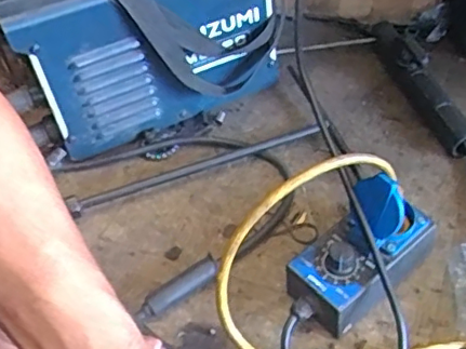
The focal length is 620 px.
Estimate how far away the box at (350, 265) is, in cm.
49.1
